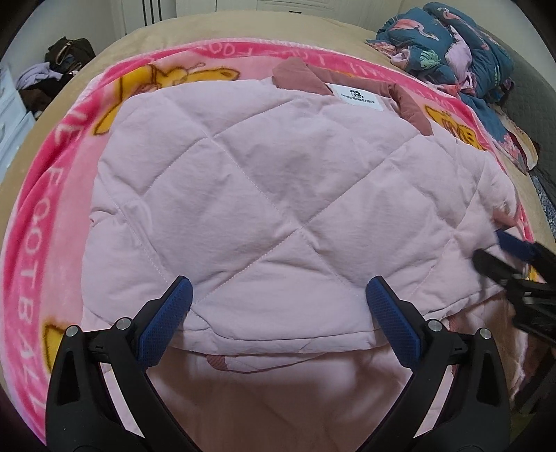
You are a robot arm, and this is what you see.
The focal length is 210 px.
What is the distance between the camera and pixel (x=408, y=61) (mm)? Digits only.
446
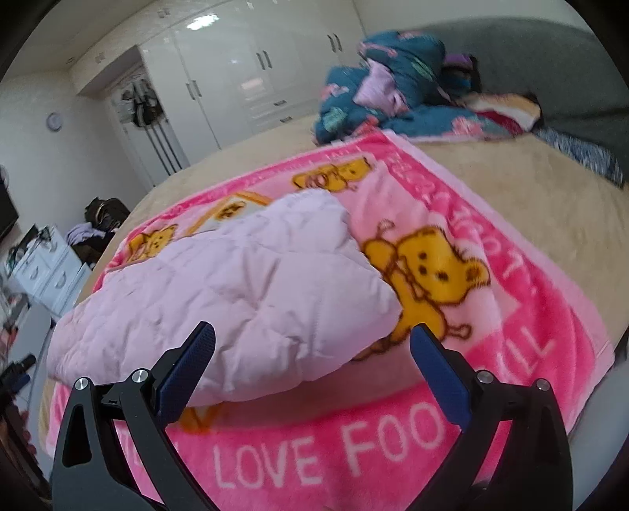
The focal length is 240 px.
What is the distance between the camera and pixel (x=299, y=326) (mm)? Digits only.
173
